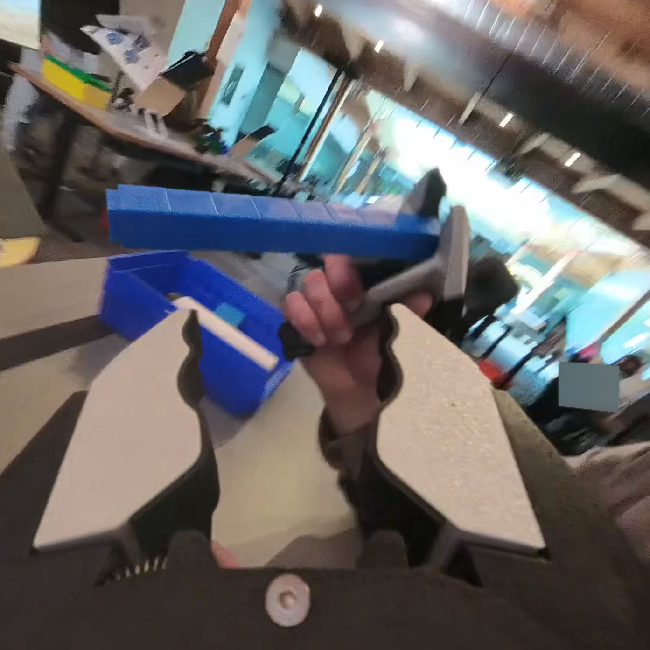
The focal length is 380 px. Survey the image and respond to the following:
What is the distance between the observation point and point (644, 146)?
3.750 m

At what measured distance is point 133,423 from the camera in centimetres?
7.5

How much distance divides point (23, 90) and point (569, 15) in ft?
13.462

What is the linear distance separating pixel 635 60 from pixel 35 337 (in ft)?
14.262

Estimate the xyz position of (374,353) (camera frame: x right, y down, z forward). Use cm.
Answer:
(3.4, 2.3, 28.2)

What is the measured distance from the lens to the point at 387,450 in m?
0.075

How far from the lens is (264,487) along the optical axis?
1.500ft

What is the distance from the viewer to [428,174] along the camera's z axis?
0.216 meters

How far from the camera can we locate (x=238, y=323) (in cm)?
66.0

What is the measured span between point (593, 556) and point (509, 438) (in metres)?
0.023

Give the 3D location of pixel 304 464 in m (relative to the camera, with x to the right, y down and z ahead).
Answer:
(-0.034, 0.205, 0.536)

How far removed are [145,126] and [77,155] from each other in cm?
173.3

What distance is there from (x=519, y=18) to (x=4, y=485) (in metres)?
4.255

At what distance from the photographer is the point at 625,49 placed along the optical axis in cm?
348.6

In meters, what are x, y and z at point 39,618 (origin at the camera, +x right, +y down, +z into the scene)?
(-0.038, 0.040, 0.045)

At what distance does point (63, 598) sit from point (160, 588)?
1.5 cm

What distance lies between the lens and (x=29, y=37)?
1251mm

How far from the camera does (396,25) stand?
3.908 metres
